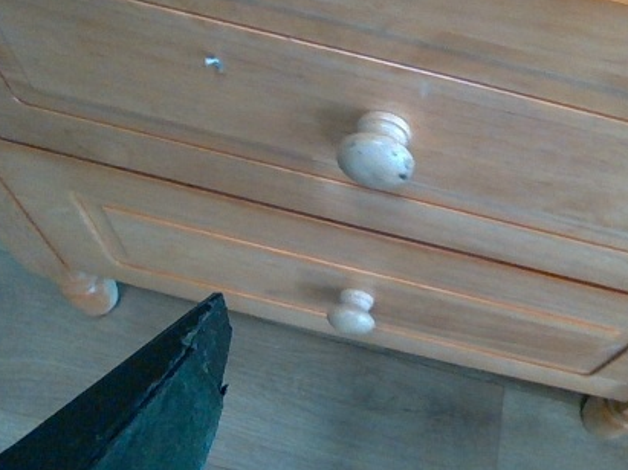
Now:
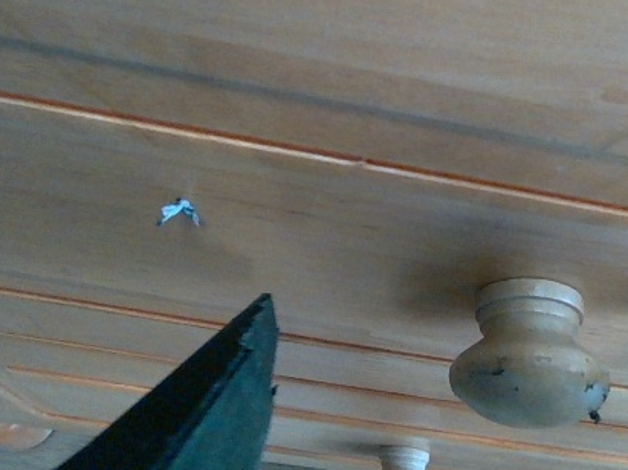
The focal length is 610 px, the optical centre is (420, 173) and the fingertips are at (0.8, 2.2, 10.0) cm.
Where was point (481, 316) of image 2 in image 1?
[357, 131]
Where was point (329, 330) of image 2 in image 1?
[290, 157]
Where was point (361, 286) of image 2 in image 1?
[301, 118]
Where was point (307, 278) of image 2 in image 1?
[275, 113]
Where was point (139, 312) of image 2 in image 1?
[189, 144]
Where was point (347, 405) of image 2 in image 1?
[313, 239]
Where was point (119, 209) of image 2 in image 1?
[186, 65]
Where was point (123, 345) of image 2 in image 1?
[179, 176]
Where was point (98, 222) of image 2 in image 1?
[175, 73]
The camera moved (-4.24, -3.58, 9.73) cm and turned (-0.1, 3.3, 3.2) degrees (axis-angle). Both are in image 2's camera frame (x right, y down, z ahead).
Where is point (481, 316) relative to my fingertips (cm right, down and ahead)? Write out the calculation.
Same point in image 1: (357, 131)
Lens distortion: small
Without the rotation = (357, 131) rotated by (0.1, -3.3, -3.2) degrees = (319, 134)
Disparity in y = 134 − 316 = -182 px
Pixels from centre = 134 − 173 = -39 px
Depth = (focal length × move down − pixels from centre × move ahead) / disparity = (610 × (-3.58) − (-39) × 9.73) / (-182) = (-2183.8 − (-379.47)) / (-182) = -1804.33 / (-182) = 9.9 cm
Right of the camera = (x − centre x) × depth / focal length = (481 − 420) × 9.9 / 610 = 1.0 cm
Down from the camera = (y − centre y) × depth / focal length = (316 − 173) × 9.9 / 610 = 2.3 cm
Offset = (right, down, depth) − fingertips = (1.0, 2.3, 9.9) − (0.8, 2.2, 10.0) = (0.2, 0.1, -0.1) cm
Between the fingers? yes
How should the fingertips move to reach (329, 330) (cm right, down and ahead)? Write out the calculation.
Same point in image 1: (290, 157)
Lens distortion: small
Without the rotation = (290, 157) rotated by (0.1, -3.3, -3.2) degrees = (252, 164)
Disparity in y = 164 − 330 = -166 px
Pixels from centre = 164 − 173 = -9 px
Depth = (focal length × move down − pixels from centre × move ahead) / disparity = (610 × (-3.58) − (-9) × 9.73) / (-166) = (-2183.8 − (-87.57)) / (-166) = -2096.23 / (-166) = 12.6 cm
Right of the camera = (x − centre x) × depth / focal length = (329 − 420) × 12.6 / 610 = -1.9 cm
Down from the camera = (y − centre y) × depth / focal length = (330 − 173) × 12.6 / 610 = 3.2 cm
Offset = (right, down, depth) − fingertips = (-1.9, 3.2, 12.6) − (0.8, 2.2, 10.0) = (-2.7, 1.0, 2.6) cm
Between the fingers? no
